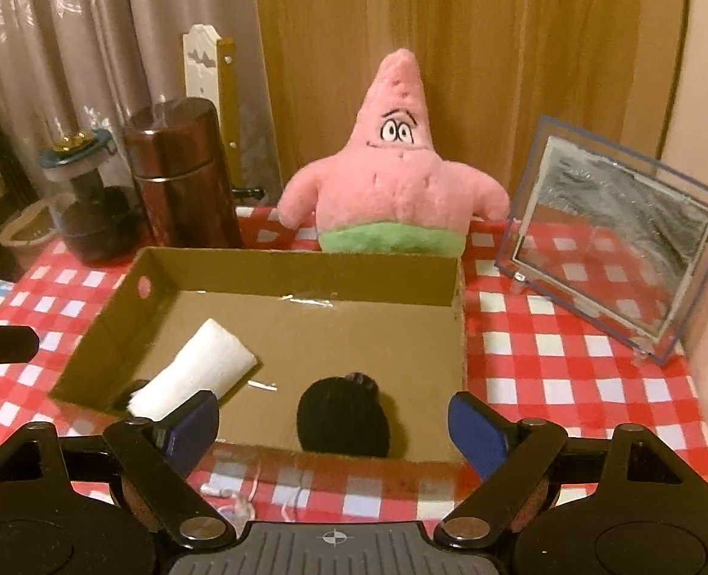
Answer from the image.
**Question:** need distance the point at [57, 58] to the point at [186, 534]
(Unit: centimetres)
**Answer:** 195.7 centimetres

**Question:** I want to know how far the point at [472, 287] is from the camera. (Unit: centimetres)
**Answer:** 47.1 centimetres

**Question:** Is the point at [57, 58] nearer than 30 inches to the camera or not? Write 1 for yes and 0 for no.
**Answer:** 0

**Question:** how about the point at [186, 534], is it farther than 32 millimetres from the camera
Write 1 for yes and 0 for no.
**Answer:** 1

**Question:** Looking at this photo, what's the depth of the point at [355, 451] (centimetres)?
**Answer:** 30.5 centimetres

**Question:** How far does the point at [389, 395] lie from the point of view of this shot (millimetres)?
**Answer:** 378 millimetres

